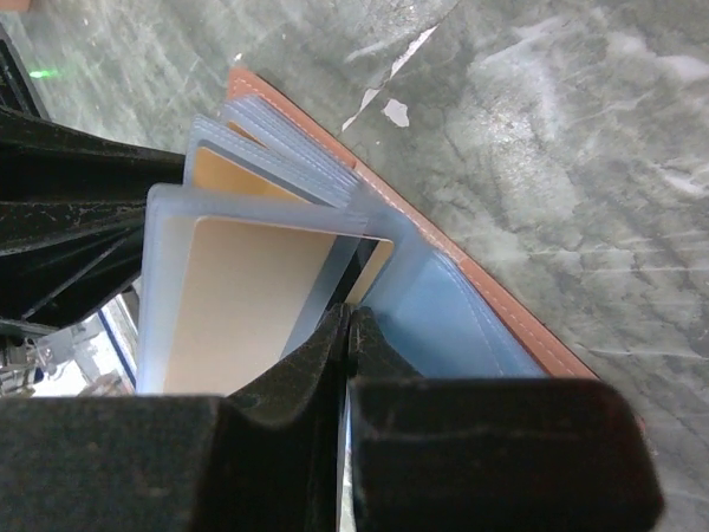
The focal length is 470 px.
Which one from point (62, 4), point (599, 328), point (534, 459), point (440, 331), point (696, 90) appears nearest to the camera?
point (534, 459)

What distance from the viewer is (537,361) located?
0.12m

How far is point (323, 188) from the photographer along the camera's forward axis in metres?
0.14

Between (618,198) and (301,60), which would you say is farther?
(301,60)

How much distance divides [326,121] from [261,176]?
2.7 centimetres

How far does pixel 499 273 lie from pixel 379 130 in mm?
52

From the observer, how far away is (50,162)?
0.556 ft

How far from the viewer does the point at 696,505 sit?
0.334 ft

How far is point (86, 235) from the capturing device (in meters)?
0.15

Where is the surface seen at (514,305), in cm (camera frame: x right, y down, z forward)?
(4.1, 1.0, 11.7)

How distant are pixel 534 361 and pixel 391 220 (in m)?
0.06

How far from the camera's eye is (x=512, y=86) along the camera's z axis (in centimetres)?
10.1

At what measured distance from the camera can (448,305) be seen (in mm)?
131

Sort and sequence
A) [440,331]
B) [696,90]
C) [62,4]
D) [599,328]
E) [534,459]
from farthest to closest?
1. [62,4]
2. [440,331]
3. [599,328]
4. [696,90]
5. [534,459]

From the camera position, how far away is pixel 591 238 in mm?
99

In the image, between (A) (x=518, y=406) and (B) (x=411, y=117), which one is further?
(B) (x=411, y=117)

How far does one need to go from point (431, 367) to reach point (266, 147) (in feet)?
0.29

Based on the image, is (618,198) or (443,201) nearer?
(618,198)

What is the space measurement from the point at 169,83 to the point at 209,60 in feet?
0.12

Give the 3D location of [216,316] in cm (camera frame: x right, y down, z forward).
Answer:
(-4.3, 1.6, 14.6)

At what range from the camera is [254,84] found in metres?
0.16

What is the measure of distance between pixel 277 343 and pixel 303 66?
0.294 ft

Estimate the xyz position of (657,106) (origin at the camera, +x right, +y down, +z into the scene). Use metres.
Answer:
(0.056, -0.030, 0.083)
